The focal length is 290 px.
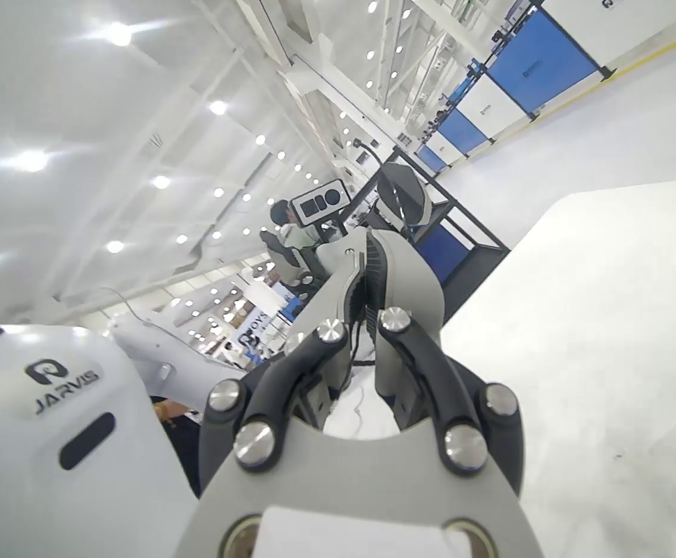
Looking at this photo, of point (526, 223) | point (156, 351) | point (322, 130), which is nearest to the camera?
point (156, 351)

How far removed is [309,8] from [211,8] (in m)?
1.430

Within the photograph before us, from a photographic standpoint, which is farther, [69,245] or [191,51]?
[69,245]

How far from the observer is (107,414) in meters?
0.318

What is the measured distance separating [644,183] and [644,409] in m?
1.856

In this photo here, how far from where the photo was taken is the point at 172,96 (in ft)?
10.921

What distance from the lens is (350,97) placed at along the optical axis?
4.386 metres

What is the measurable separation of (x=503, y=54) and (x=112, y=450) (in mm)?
4569

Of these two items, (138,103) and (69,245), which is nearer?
(138,103)

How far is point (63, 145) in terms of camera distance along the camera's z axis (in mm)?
2785

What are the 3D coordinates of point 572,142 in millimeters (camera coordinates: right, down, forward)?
(2165, -1240, 2316)

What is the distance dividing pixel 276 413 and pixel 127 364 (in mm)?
427

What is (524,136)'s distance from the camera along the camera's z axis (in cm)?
349.8

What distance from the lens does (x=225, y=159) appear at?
499.2cm

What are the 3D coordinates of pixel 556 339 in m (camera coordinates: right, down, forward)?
(0.328, 0.092, 0.410)

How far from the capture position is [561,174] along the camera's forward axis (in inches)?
83.75

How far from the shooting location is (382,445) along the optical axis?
63mm

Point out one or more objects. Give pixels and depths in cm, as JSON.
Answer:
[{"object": "paper label", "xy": [354, 546], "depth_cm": 4.7}, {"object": "white arm shell", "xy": [63, 379], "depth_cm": 29.1}]
